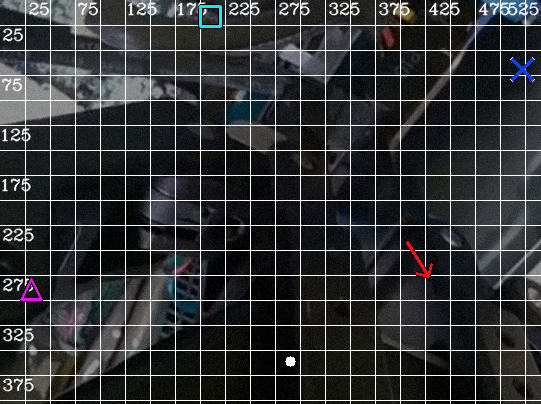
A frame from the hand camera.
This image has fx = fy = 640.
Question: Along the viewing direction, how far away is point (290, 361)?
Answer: About 7.4 centimeters

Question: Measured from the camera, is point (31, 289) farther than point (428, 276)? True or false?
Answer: False

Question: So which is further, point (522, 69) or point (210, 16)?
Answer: Point (210, 16)

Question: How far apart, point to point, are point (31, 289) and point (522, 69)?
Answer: About 19.1 centimeters

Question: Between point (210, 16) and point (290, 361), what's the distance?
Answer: About 22.7 centimeters

